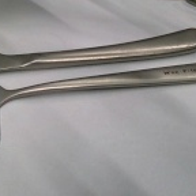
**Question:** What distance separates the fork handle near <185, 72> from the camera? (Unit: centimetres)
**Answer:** 17.5 centimetres

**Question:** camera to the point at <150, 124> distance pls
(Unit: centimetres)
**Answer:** 15.8 centimetres

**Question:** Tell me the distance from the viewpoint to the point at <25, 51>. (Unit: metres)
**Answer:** 0.196 metres

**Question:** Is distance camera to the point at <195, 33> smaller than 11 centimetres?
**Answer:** no

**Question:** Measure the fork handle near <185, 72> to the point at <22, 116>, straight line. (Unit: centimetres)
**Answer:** 9.7 centimetres

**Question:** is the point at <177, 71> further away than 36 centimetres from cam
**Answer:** no

